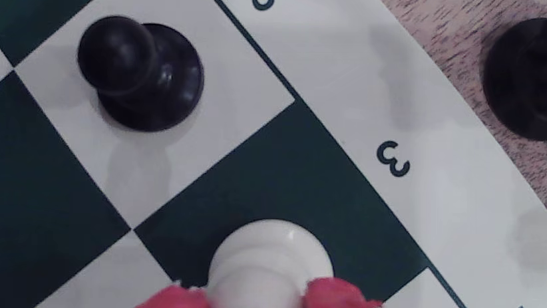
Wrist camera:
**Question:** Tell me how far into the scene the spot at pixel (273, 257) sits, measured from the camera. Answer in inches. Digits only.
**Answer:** 4.9

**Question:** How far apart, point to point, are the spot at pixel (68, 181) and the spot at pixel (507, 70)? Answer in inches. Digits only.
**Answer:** 3.2

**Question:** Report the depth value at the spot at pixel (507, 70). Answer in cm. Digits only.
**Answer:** 13.7

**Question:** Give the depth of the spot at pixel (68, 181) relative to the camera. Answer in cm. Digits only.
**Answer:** 14.5

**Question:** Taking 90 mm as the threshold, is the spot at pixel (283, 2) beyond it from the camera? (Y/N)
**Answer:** Y

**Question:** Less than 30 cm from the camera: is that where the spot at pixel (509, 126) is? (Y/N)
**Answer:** Y

